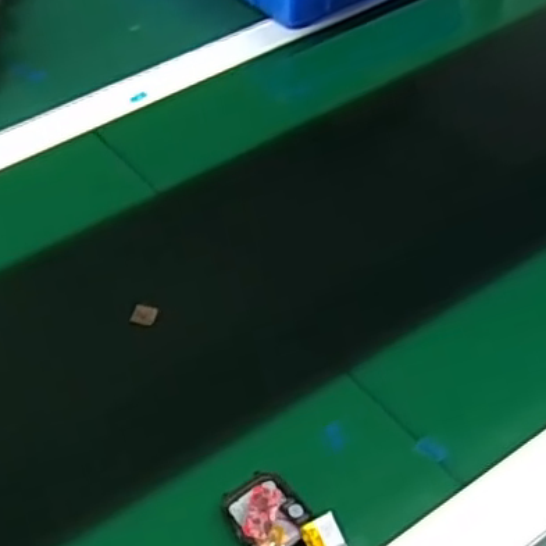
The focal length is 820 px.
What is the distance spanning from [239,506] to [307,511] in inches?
1.39

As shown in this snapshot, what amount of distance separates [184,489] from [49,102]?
389 mm

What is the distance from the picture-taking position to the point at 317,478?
0.444m

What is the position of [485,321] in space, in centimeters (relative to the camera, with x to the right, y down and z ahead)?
(13.3, 3.1, 54.2)

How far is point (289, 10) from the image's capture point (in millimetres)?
741

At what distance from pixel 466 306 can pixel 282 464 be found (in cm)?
17.7

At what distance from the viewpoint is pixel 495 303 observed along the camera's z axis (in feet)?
1.819

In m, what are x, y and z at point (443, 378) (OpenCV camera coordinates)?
(0.101, 0.064, 0.508)

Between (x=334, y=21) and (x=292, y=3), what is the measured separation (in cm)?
5.5

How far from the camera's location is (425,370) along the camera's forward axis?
0.512m

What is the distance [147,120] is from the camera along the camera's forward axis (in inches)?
27.39

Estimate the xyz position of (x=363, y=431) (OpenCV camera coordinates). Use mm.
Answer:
(50, 90, 473)

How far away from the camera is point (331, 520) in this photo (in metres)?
0.422

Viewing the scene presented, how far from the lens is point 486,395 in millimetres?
500

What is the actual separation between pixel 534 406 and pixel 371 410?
9.2cm

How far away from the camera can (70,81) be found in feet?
2.292

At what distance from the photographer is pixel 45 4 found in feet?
2.623
